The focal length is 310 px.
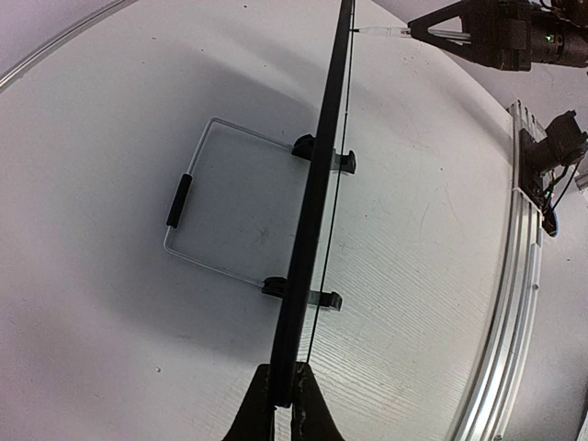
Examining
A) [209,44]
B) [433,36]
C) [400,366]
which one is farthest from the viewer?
[209,44]

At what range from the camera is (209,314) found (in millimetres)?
261

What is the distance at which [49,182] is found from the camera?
25.3 cm

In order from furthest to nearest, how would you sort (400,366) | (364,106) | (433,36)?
1. (364,106)
2. (400,366)
3. (433,36)

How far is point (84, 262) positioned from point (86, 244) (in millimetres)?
16

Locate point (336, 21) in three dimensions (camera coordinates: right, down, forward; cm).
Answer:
(9.1, -34.9, 48.7)

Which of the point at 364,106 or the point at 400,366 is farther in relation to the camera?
the point at 364,106

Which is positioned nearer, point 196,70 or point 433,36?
point 433,36

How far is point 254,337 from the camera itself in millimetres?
265

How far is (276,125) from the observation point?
1.167 feet

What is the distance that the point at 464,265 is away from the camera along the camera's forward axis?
369 millimetres

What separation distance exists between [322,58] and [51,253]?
1.419ft

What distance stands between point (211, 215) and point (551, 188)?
0.663 meters

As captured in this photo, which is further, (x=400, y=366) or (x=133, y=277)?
(x=400, y=366)

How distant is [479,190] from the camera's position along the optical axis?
1.426 feet

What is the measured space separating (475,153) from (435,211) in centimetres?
18.5

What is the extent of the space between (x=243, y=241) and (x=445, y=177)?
31.0 cm

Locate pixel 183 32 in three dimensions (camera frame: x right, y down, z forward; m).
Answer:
(-0.145, -0.256, 0.373)

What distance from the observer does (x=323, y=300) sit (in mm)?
282

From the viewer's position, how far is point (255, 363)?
25.6 cm

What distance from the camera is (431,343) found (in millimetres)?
314

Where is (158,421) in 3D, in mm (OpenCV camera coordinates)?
(-109, 176, 212)

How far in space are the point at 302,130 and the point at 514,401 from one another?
47.4 centimetres
